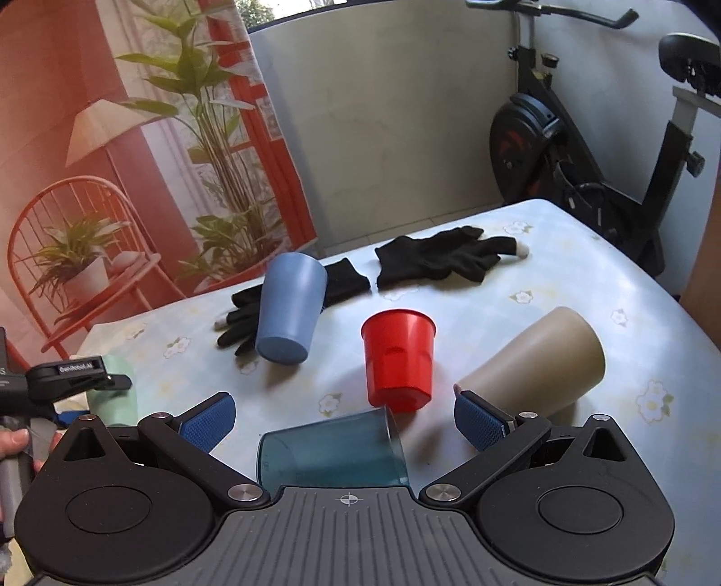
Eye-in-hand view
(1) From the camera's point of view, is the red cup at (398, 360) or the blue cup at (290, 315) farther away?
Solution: The blue cup is the farther one.
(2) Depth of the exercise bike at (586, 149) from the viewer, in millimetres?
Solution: It's about 652 millimetres away.
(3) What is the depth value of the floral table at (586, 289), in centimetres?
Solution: Looks like 30 centimetres.
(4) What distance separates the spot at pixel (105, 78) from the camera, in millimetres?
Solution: I'd say 511 millimetres.
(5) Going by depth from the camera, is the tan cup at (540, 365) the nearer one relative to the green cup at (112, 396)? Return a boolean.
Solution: True
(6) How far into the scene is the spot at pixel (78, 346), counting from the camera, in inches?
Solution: It's about 29 inches away.
